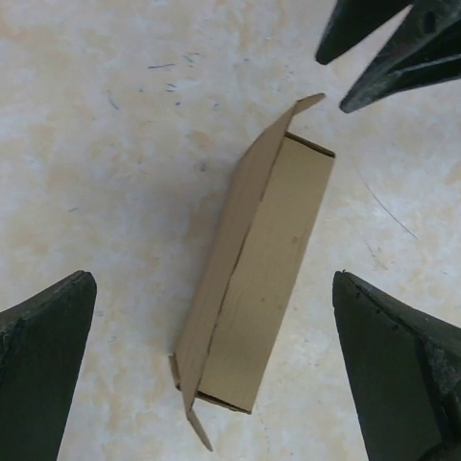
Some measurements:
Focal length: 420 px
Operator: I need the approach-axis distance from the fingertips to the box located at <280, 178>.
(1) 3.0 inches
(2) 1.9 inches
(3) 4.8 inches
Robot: 3
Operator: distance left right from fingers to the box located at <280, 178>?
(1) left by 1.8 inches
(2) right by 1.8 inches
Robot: 2
